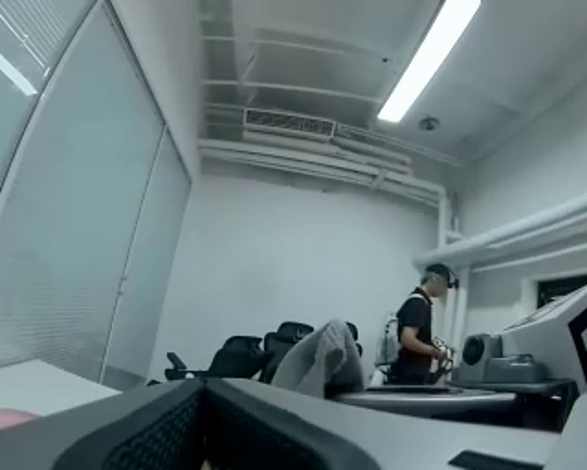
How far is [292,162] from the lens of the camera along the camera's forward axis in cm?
295.8

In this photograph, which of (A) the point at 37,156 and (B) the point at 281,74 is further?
(B) the point at 281,74

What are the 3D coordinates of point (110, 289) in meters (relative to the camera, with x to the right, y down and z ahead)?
(-1.057, 0.327, 1.366)

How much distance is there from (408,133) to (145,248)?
114.66 inches

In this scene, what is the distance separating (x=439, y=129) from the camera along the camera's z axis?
2890 millimetres

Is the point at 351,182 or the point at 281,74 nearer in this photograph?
the point at 281,74

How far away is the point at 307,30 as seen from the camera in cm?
212.2

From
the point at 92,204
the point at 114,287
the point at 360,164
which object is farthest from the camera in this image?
the point at 360,164

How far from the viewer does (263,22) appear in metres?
2.051

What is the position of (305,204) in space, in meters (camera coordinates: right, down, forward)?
(0.139, -0.342, 3.226)

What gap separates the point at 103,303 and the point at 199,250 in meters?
1.478

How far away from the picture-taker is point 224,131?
3.035 m

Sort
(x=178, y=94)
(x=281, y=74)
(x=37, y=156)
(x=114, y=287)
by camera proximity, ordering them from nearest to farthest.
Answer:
(x=37, y=156) → (x=114, y=287) → (x=178, y=94) → (x=281, y=74)

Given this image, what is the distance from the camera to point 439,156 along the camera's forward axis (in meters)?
3.206

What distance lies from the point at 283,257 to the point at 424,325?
1.486m

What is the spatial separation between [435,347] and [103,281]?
2406mm

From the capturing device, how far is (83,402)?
24.06 inches

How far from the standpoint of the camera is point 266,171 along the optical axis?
321.9cm

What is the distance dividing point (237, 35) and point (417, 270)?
3.130m

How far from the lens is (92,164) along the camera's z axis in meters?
1.015

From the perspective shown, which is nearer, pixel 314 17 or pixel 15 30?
pixel 15 30

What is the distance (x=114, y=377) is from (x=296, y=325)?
4.771ft

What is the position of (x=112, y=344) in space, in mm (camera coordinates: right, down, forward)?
(-1137, 734, 1455)
